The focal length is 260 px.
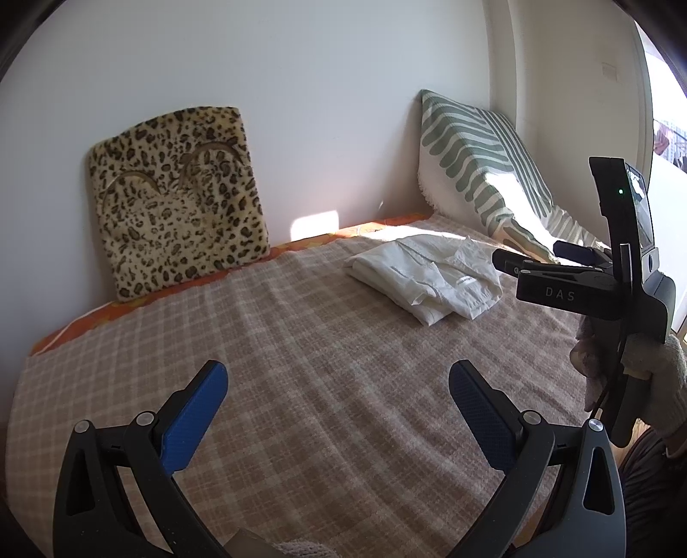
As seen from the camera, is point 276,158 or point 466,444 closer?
point 466,444

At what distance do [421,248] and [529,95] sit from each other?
1.136 meters

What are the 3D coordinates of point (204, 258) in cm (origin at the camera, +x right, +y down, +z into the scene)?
(-26.6, -5.1, 48.2)

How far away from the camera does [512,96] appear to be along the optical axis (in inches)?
29.21

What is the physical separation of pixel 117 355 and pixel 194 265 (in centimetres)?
23.6

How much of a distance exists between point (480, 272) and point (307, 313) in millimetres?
291

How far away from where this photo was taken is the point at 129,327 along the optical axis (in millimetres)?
357

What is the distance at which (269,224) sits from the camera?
0.651 metres

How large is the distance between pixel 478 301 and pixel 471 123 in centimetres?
66.8

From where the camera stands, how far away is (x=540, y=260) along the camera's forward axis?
1.684 ft

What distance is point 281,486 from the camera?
0.183 meters

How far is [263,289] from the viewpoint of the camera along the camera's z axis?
0.437 metres

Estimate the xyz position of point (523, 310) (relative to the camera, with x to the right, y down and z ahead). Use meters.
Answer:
(0.306, 0.044, 0.360)

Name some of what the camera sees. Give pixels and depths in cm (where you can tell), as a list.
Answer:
- white shirt [425, 277]: 36.1 cm
- white wall [301, 86]: 50.4 cm
- checked blanket [301, 344]: 33.4 cm
- spotty leopard cushion [176, 202]: 44.0 cm
- green striped pillow [468, 159]: 63.4 cm
- pale glove [644, 369]

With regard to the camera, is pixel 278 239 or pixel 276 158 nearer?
pixel 276 158

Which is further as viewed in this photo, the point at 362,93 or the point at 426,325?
the point at 362,93

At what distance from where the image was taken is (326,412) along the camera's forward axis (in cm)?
25.2

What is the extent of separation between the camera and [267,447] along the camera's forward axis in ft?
0.713
